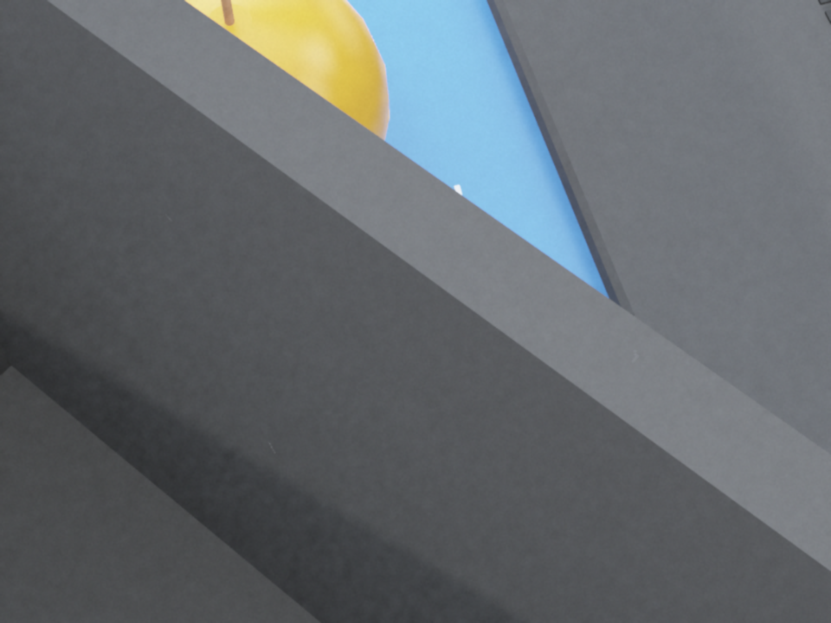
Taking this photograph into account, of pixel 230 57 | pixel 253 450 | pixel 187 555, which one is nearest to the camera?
pixel 230 57

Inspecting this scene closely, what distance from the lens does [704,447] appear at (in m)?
0.205

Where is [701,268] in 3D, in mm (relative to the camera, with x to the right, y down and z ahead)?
(76, -11, 454)

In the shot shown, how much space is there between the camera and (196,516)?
429 mm

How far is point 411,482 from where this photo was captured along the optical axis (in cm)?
28.4

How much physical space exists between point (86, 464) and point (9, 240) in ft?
0.333

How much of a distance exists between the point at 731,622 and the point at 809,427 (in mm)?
210

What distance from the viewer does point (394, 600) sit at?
1.152 feet

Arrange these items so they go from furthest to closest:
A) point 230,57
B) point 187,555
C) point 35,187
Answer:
point 187,555 → point 35,187 → point 230,57

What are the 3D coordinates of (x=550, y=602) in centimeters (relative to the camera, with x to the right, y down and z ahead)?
(2.2, 4.8, 28.0)

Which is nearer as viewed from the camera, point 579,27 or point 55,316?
point 55,316

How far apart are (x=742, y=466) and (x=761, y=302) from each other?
0.826 ft

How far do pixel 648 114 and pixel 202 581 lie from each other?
178 mm

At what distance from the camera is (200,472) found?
0.390 m

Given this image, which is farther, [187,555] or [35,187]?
[187,555]

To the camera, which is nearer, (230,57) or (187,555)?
(230,57)

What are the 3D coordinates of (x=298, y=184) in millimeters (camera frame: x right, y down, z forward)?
(-15, -17, 223)

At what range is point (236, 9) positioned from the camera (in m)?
0.422

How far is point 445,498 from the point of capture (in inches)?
10.94

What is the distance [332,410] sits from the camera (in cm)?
28.5

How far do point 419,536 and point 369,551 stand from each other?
35 mm

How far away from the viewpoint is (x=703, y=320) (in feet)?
1.466

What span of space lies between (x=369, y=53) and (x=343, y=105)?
0.020 meters
